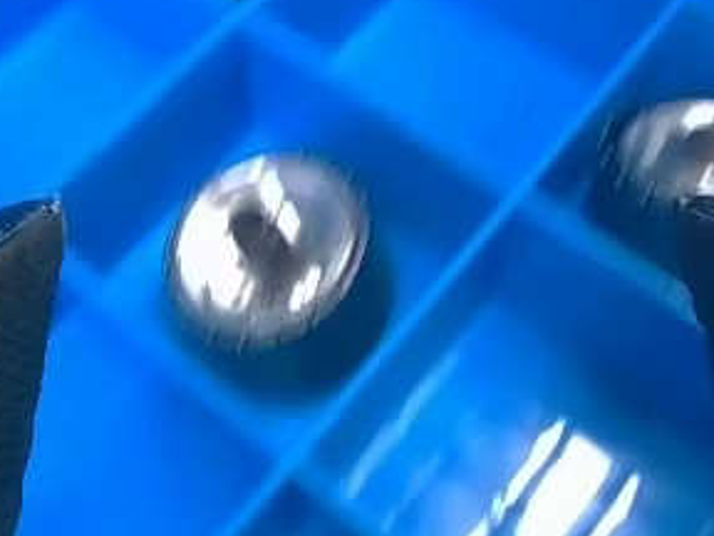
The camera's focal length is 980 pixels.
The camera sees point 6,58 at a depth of 0.192 meters.
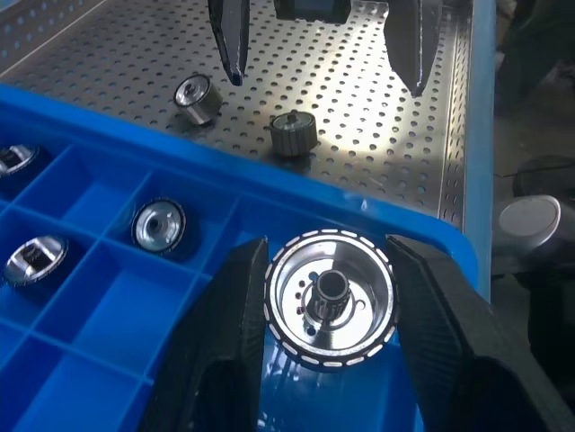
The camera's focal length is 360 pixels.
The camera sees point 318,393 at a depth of 0.176 meters.
